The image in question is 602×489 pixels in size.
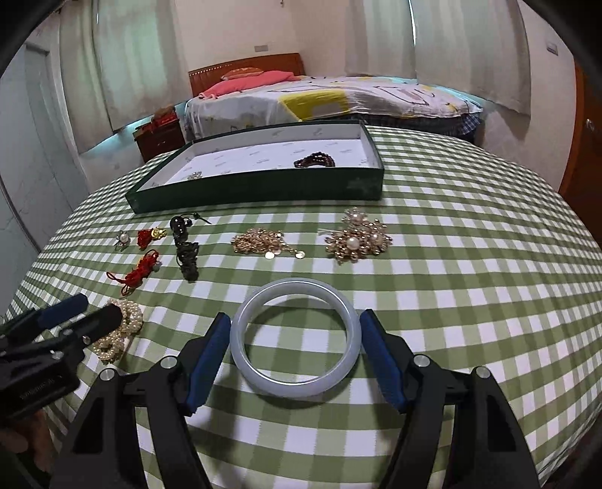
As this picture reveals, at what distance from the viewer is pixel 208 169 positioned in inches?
13.15

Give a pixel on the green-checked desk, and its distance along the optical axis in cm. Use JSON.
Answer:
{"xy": [470, 263], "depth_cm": 14.2}

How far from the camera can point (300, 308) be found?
14.1cm

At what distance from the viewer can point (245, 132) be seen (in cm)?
36.9

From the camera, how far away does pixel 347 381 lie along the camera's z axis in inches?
4.11

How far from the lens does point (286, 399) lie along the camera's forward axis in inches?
4.00

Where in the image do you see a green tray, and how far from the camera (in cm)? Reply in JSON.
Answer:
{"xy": [263, 188], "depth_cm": 22.2}

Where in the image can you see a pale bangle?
(295, 384)

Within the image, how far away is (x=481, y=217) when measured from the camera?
0.179 meters

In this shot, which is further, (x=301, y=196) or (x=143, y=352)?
(x=301, y=196)

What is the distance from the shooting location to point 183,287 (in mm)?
165

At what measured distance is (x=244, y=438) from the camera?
0.287ft

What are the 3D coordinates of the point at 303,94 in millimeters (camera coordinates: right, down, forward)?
(27, -451, 518)

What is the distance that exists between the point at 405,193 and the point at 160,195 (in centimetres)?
28.6

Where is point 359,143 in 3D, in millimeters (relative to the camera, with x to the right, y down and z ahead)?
(107, -187, 331)

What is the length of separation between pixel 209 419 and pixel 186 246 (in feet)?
0.463

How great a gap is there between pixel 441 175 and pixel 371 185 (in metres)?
0.135

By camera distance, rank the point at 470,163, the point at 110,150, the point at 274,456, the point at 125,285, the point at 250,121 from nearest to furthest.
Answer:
the point at 274,456
the point at 125,285
the point at 470,163
the point at 250,121
the point at 110,150

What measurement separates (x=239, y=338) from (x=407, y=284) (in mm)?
111

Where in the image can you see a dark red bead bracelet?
(314, 162)

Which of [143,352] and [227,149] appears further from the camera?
[227,149]
